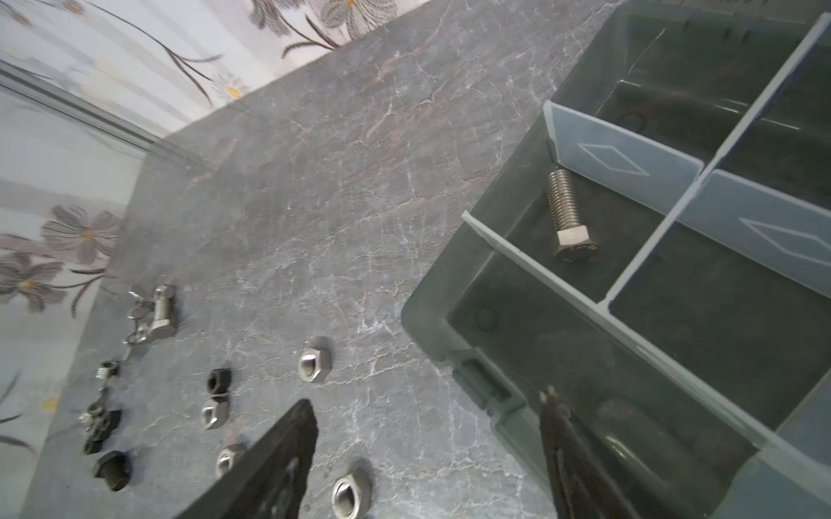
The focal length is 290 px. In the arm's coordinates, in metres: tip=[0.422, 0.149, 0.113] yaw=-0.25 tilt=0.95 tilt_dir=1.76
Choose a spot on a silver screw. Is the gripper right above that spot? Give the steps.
Silver screw: pixel (578, 247)
Where the gripper would land: (479, 401)
Gap right in the image ≈ 0.051 m
Gap up in the image ≈ 0.068 m
Image right, in the arm's axes = (cos(yaw), sin(yaw)) = (cos(-0.25), sin(-0.25)) = (0.969, -0.247)
Image up, in the arm's axes = (-sin(yaw), cos(yaw)) = (0.247, 0.969)
Move = gap right * image right + gap up * image up = 0.051 * (0.969, -0.247) + 0.068 * (0.247, 0.969) = (0.066, 0.053) m
Target = tip + move = (0.422, 0.149) + (0.066, 0.053) = (0.488, 0.202) m
Length of the move = sqrt(0.066^2 + 0.053^2) = 0.085 m
Lined up (within 0.02 m)? 0.085 >= 0.02, so no
